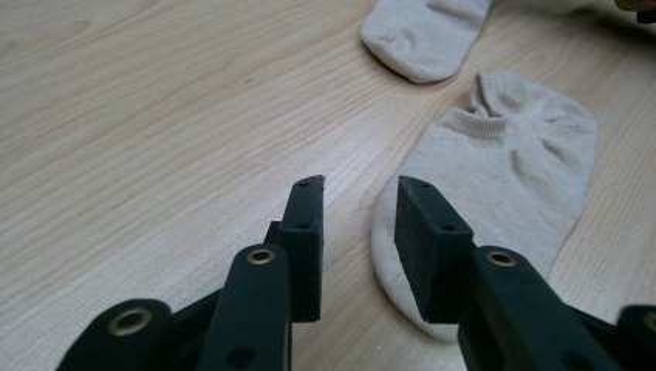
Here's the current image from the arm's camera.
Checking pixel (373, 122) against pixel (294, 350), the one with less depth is pixel (294, 350).
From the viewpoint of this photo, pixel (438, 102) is 0.21 m away.
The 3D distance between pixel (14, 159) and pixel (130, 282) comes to 0.09 m.
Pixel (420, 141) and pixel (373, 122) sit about 0.03 m from each other.
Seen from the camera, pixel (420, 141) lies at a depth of 0.19 m.
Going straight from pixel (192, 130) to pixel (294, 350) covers 0.12 m.
